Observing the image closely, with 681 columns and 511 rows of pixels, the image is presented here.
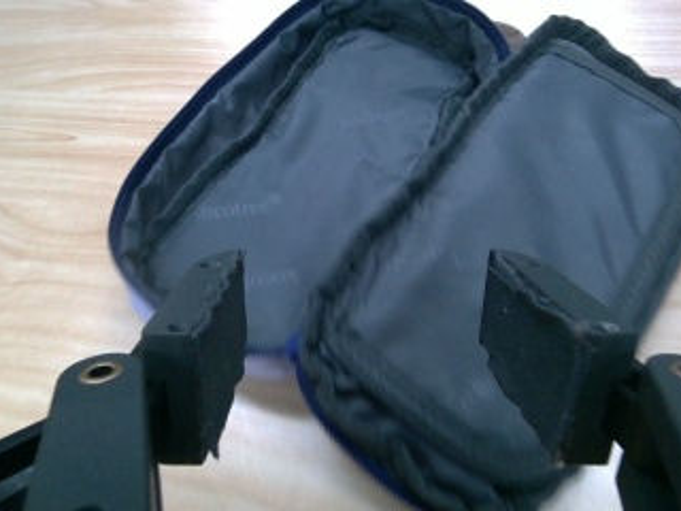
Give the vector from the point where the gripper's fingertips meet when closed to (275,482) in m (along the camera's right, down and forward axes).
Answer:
(-0.029, 0.075, 0.053)

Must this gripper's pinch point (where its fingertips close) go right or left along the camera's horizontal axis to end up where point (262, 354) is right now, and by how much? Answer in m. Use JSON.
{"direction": "left", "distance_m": 0.038}

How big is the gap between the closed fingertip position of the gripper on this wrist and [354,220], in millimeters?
113

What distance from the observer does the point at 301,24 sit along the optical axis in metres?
0.297

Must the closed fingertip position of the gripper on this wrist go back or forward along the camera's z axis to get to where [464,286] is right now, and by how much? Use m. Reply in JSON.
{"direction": "forward", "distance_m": 0.079}

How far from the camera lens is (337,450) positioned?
0.169m

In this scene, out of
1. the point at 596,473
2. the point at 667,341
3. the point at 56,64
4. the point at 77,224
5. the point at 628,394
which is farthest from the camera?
the point at 56,64

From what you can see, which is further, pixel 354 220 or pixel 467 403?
pixel 354 220

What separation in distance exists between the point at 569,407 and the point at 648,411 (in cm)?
1.1

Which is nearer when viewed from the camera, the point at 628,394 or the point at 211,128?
the point at 628,394

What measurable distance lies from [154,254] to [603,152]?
0.738 ft

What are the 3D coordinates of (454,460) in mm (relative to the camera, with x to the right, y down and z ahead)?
(37, 67, 152)

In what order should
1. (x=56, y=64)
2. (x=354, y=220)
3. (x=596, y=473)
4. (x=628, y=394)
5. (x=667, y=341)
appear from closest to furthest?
(x=628, y=394), (x=596, y=473), (x=667, y=341), (x=354, y=220), (x=56, y=64)

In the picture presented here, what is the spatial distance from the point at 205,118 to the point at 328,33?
0.105m

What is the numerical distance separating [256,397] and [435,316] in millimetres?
78

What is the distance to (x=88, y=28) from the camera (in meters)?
0.374

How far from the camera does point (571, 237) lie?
0.661ft

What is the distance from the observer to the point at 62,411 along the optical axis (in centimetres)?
5.7

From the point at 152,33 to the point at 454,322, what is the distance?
0.326 metres

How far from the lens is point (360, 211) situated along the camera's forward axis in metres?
0.225

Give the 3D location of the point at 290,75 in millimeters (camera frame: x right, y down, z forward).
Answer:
(-31, -112, 287)

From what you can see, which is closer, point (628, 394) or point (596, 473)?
point (628, 394)

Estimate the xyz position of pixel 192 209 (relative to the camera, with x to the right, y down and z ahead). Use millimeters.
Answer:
(-80, -25, 246)

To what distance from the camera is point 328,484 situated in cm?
16.3

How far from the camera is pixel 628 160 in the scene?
8.57 inches

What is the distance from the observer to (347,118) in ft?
0.869

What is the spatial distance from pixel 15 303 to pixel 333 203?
167 mm
